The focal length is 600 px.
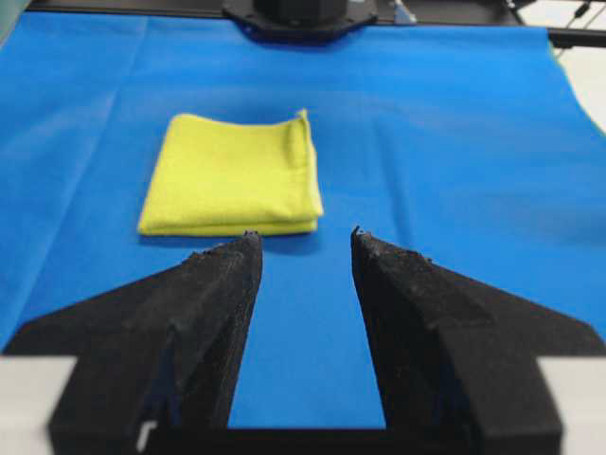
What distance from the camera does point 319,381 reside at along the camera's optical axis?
1.289ft

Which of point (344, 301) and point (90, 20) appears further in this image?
point (90, 20)

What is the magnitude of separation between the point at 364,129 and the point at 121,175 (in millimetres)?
241

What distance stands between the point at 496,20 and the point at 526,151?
1.059 feet

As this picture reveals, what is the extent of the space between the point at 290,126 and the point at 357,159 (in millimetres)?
71

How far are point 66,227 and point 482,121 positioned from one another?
420 millimetres

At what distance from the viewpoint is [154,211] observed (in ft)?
1.583

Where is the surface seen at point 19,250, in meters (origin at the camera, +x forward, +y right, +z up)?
(0.467, -0.212, -0.021)

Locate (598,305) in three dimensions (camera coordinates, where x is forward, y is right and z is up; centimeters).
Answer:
(44.7, 22.9, -6.1)

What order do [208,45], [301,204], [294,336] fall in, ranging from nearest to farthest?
[294,336] < [301,204] < [208,45]

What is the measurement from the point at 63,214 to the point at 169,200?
0.090 m

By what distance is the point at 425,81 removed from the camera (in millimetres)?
685

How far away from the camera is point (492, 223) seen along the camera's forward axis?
0.511 meters

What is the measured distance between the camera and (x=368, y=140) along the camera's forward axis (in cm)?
59.4

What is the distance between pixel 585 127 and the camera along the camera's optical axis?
0.625 meters

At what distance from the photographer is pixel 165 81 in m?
0.666

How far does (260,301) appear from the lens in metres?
0.439

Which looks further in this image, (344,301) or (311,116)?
(311,116)

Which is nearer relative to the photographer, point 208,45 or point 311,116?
point 311,116

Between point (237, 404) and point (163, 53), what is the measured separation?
47.6 cm

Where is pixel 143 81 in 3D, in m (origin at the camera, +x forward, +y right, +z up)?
(0.664, -0.164, 0.157)

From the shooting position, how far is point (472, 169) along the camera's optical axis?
0.566 metres

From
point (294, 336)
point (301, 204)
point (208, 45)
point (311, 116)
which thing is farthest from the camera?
point (208, 45)
